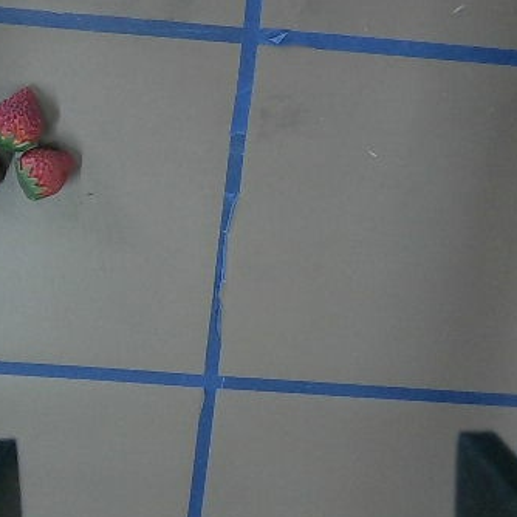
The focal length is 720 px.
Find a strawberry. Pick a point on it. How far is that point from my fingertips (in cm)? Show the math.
Where the fingertips would meet: pixel (233, 453), depth ≈ 16.0 cm
Strawberry: pixel (16, 123), depth ≈ 42.9 cm
Ahead = object depth - fingertip depth = 42.9 - 16.0 = 26.9 cm
Right of the fingertips ≈ -10.9 cm
Down from the fingertips ≈ -10.0 cm
Total distance = √(ahead² + right² + down²) = √(26.9² + (-10.9)² + (-10.0)²) = 30.7 cm
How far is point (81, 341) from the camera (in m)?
0.494
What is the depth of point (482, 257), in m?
0.486
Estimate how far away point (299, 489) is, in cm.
52.7
